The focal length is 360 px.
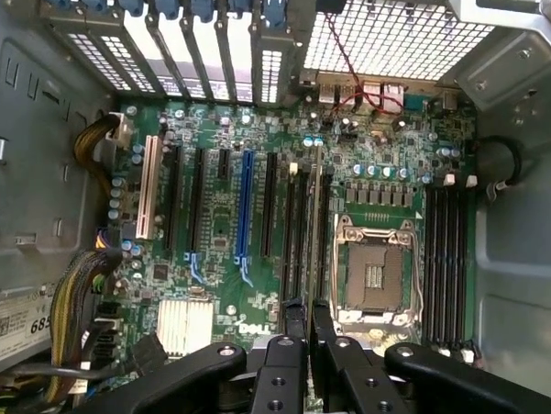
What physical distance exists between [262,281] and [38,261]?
163mm

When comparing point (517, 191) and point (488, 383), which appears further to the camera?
point (517, 191)

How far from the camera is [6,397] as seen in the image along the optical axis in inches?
9.19

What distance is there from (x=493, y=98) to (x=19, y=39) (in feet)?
1.005

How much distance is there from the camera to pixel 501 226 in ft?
0.961

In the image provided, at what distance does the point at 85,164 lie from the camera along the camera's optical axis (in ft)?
0.852

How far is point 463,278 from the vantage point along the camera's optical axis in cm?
31.0

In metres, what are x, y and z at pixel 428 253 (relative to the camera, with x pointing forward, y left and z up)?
(0.310, -0.132, -0.041)

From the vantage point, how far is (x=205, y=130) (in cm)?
31.7

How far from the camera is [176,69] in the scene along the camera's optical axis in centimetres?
26.3

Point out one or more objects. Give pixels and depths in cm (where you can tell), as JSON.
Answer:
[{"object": "ram", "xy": [313, 231]}, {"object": "empty CPU socket", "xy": [373, 277], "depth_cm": 30.8}]

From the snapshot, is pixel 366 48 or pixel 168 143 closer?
pixel 366 48

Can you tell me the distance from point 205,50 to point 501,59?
19.2cm

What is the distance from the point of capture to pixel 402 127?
0.316 m

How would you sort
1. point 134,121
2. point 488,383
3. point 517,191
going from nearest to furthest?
1. point 488,383
2. point 517,191
3. point 134,121

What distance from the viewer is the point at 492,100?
0.872 ft

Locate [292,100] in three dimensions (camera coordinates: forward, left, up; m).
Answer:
(0.324, -0.015, 0.095)

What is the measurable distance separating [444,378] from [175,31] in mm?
223
